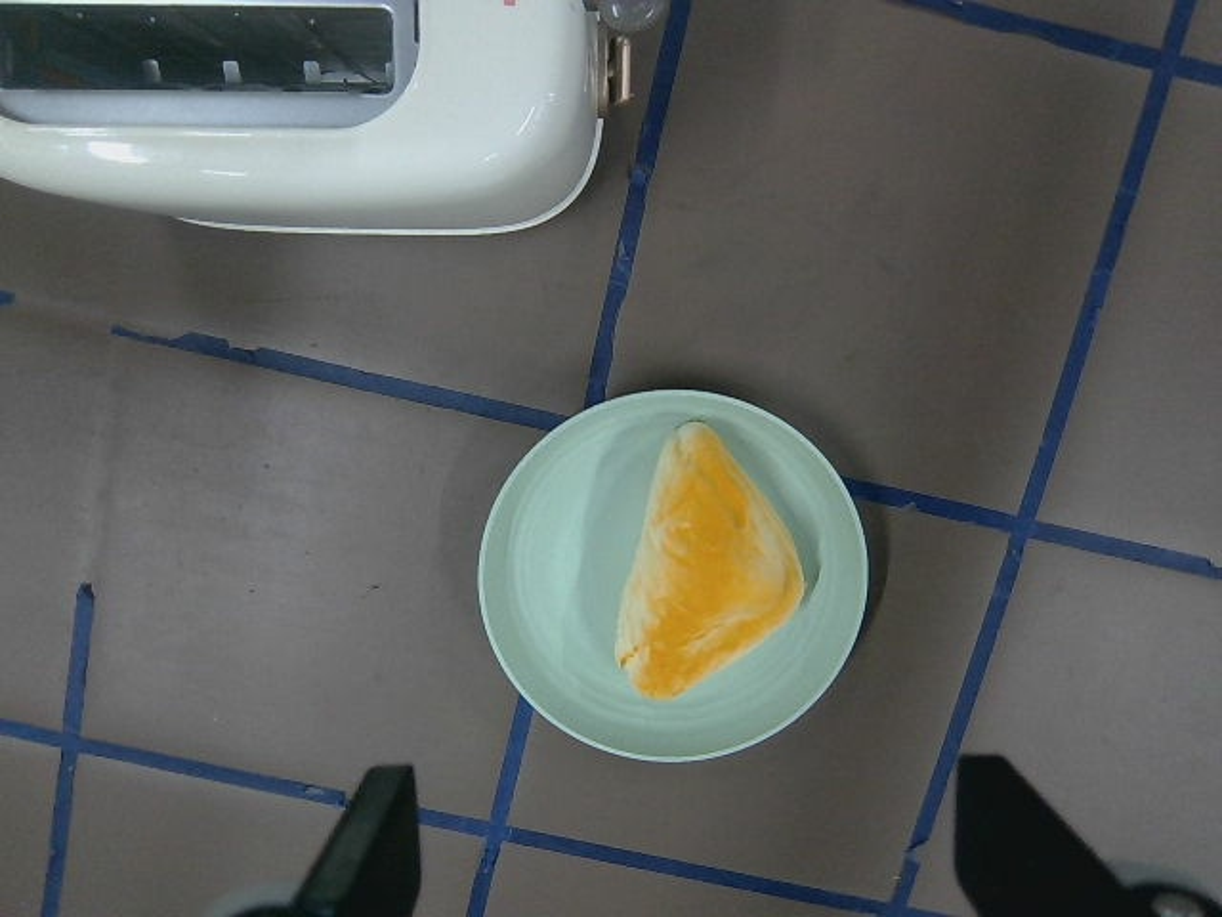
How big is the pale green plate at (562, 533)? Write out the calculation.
Physical span ≈ 19.6 cm
Opposite edges: (480, 575), (865, 575)
Span in the image = 865 - 480 = 385 px
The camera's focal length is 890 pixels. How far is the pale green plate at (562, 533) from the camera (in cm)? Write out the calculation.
Distance = focal length × physical span / span in the image = 890 × 19.6 / 385 = 45.3 cm
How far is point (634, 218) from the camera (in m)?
0.436
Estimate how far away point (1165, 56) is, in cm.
42.1
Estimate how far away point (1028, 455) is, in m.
0.457
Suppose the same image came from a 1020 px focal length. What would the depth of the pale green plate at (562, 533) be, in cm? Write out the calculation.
Distance = focal length × physical span / span in the image = 1020 × 19.6 / 385 = 51.9 cm
